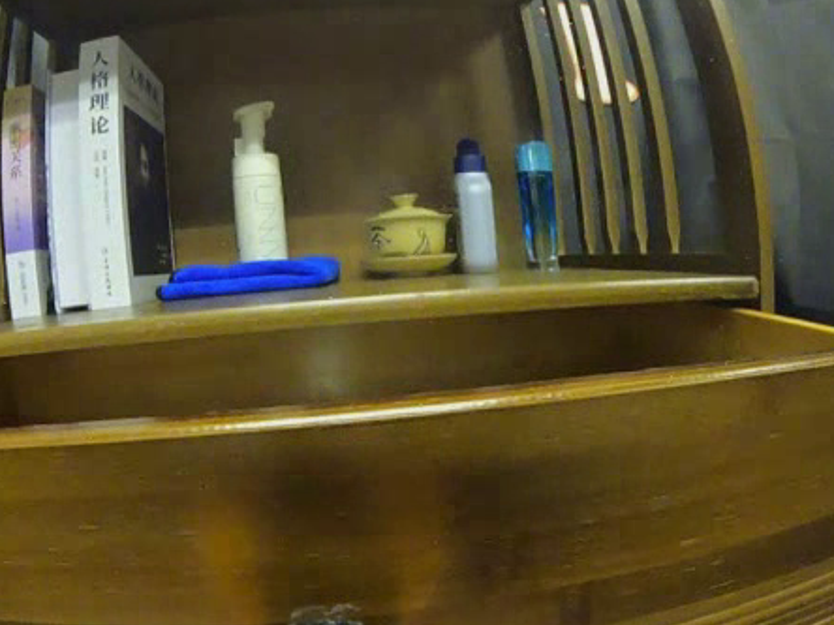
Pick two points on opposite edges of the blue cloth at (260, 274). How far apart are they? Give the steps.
Actual size ≈ 14.5 cm
Opposite edges: (163, 285), (338, 267)
Apparent size = √((338 − 163)² + (285 − 267)²) = 176 px
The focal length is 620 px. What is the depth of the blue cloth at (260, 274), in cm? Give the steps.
Distance = focal length × actual size ÷ apparent size = 620 × 14.5 ÷ 176 = 51.1 cm
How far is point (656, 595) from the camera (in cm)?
14.0
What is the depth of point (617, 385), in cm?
12.7
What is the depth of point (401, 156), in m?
0.61
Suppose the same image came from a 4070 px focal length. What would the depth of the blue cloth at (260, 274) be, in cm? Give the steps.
Distance = focal length × actual size ÷ apparent size = 4070 × 14.5 ÷ 176 = 335.3 cm
